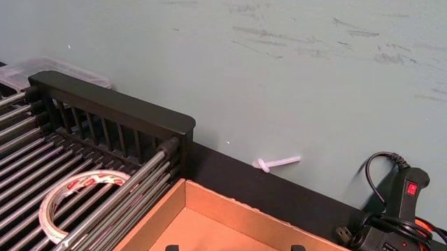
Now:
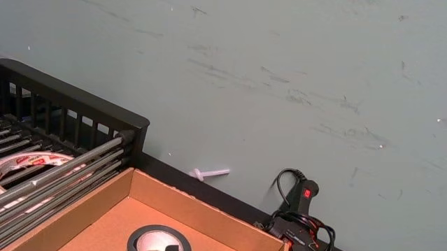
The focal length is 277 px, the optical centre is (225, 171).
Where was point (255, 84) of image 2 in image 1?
[326, 46]
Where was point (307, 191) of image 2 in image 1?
[412, 186]
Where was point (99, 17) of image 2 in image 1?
out of view
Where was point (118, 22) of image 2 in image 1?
out of view
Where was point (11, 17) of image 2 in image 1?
[47, 17]
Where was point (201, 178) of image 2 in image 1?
[267, 169]
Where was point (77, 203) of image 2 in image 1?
[125, 240]
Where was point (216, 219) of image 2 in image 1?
[288, 235]
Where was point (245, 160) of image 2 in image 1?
[320, 145]
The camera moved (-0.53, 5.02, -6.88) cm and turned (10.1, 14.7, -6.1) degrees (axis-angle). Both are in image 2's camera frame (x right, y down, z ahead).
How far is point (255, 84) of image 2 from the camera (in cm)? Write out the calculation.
Same point in image 1: (326, 46)
Lens distortion: small
Without the rotation = (326, 46) rotated by (-10.1, -14.7, 6.1) degrees = (256, 113)
Parallax in y = 113 − 84 = 29 px
Pixels from centre = 113 − 171 = -58 px
Depth = (focal length × move down − pixels from centre × move ahead) / parallax = (277 × 5.02 − (-58) × (-6.88)) / 29 = (1390.54 − 399.04) / 29 = 991.5 / 29 = 34.2 cm
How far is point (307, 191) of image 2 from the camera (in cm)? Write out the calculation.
Same point in image 1: (412, 186)
Lens distortion: small
Without the rotation = (412, 186) rotated by (-10.1, -14.7, 6.1) degrees = (321, 246)
Parallax in y = 246 − 191 = 55 px
Pixels from centre = 246 − 171 = 75 px
Depth = (focal length × move down − pixels from centre × move ahead) / parallax = (277 × 5.02 − 75 × (-6.88)) / 55 = (1390.54 − (-516)) / 55 = 1906.54 / 55 = 34.7 cm
